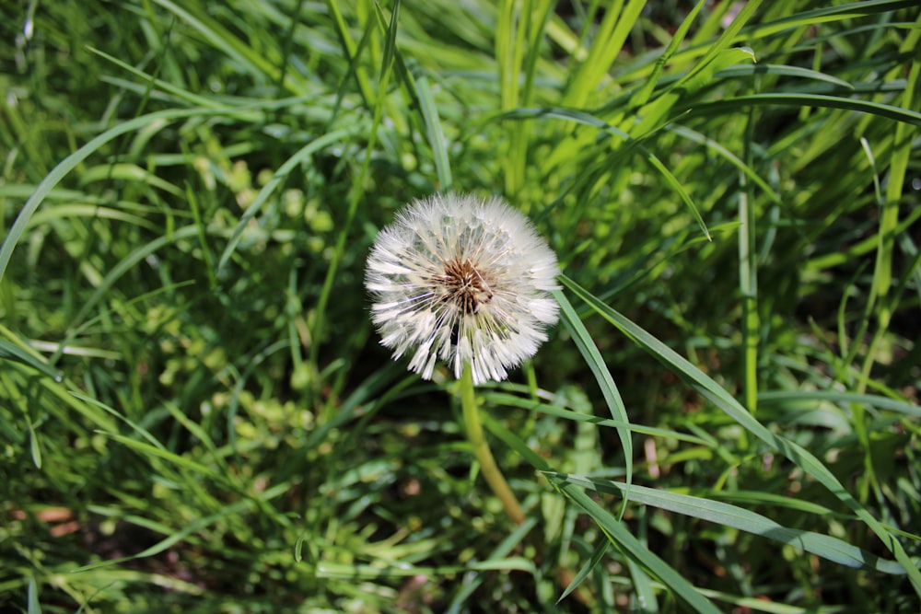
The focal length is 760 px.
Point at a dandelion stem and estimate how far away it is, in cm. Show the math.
Location: (484, 449)
Endpoints: (464, 366), (516, 523)
Apparent span = √((516 - 464)² + (523 - 366)²) = 165 px
Physical span ≈ 4.3 cm
Distance = focal length × physical span / apparent span = 760 × 4.3 / 165 = 19.8 cm
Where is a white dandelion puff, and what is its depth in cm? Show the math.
Location: (462, 285)
Endpoints: (372, 247), (553, 324)
Apparent span = √((553 - 372)² + (324 - 247)²) = 197 px
Physical span ≈ 4.4 cm
Distance = focal length × physical span / apparent span = 760 × 4.4 / 197 = 17.0 cm
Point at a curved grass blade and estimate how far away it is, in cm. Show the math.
Location: (740, 523)
Endpoints: (549, 476), (903, 567)
Apparent span = √((903 - 549)² + (567 - 476)²) = 366 px
Physical span ≈ 8.2 cm
Distance = focal length × physical span / apparent span = 760 × 8.2 / 366 = 17.0 cm
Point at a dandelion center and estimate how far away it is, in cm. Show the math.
Location: (464, 286)
Endpoints: (448, 260), (479, 307)
Apparent span = √((479 - 448)² + (307 - 260)²) = 56 px
Physical span ≈ 1.3 cm
Distance = focal length × physical span / apparent span = 760 × 1.3 / 56 = 17.6 cm
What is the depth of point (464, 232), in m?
0.17
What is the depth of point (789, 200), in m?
0.25
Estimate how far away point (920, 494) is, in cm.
23.0
